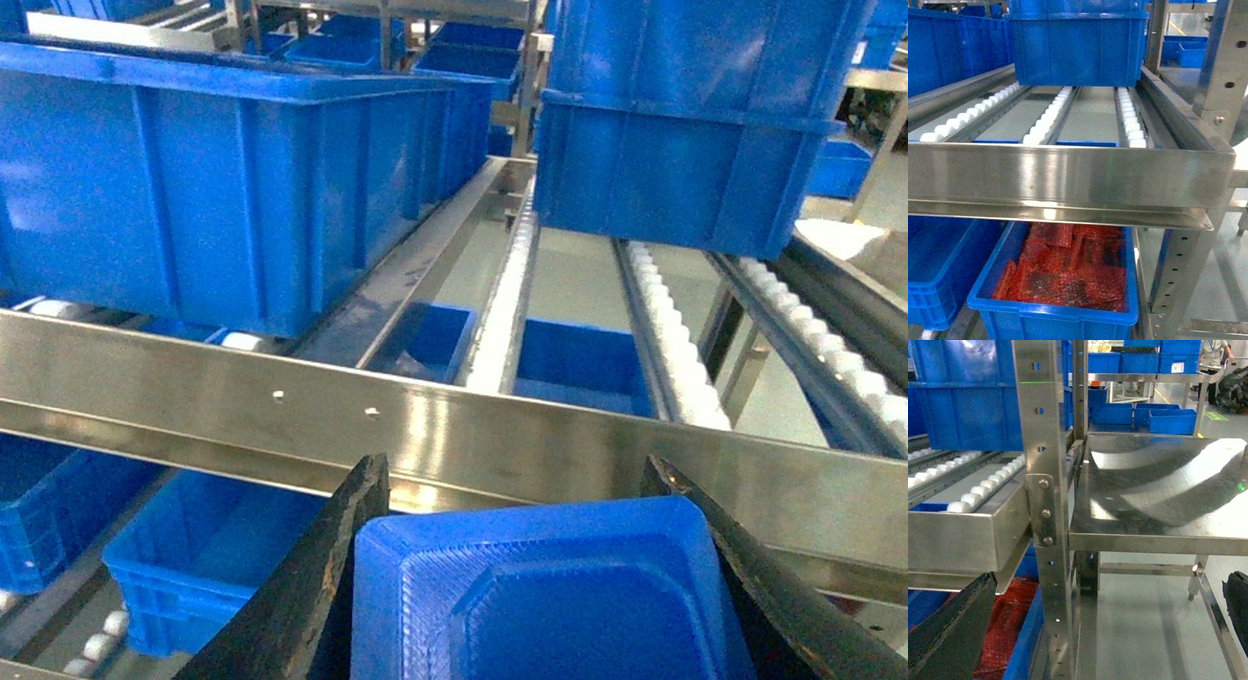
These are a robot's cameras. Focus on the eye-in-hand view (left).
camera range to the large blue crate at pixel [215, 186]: 0.355 m
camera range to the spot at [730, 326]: 1.055 m
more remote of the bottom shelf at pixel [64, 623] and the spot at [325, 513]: The bottom shelf at pixel [64, 623]
